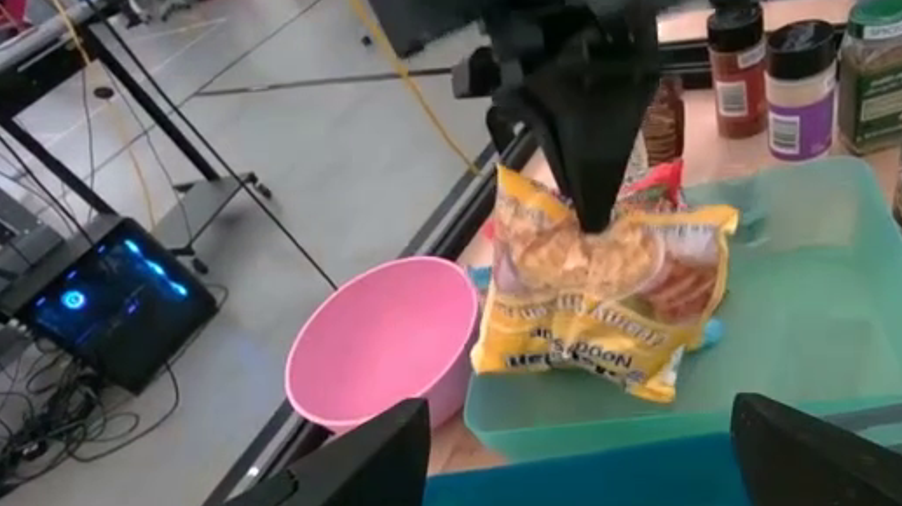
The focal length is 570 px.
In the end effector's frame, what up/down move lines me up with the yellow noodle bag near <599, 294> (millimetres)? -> down 28 millimetres
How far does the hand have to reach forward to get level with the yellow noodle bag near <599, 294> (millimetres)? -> 162 millimetres
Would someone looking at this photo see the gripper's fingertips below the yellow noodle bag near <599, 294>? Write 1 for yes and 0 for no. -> 1
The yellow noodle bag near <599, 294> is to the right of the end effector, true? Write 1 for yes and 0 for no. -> 1
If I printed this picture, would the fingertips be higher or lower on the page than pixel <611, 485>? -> higher
